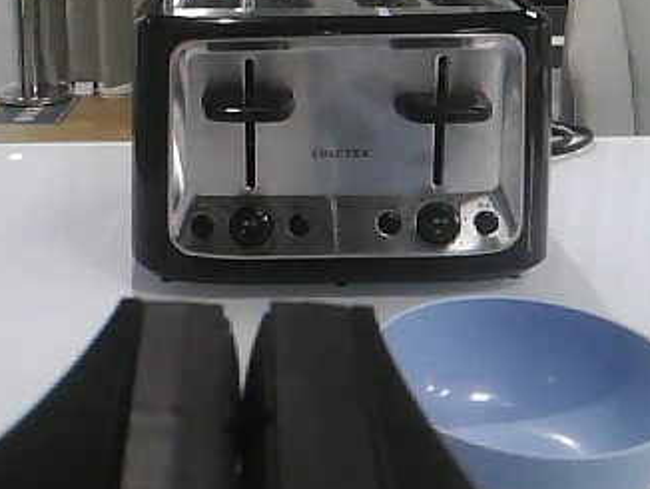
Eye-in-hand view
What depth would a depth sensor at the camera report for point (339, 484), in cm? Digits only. 8.5
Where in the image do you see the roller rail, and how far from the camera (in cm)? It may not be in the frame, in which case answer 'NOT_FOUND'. NOT_FOUND
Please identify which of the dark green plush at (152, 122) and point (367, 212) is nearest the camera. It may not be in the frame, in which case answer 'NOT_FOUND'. NOT_FOUND
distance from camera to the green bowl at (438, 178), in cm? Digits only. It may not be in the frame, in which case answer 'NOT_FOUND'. NOT_FOUND
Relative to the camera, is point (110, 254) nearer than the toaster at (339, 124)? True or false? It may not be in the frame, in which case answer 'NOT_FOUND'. False
